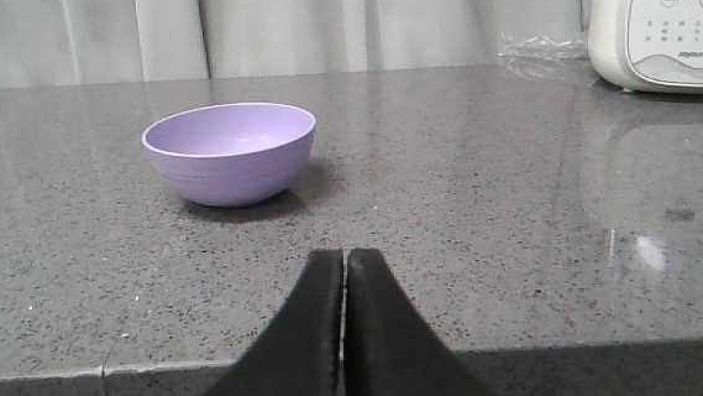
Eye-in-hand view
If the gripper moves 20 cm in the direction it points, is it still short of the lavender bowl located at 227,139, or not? Yes.
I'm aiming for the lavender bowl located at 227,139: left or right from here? Looks like left.
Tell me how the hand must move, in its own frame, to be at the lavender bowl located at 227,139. Move 10.0 cm left, 12.1 cm down and 40.1 cm forward.
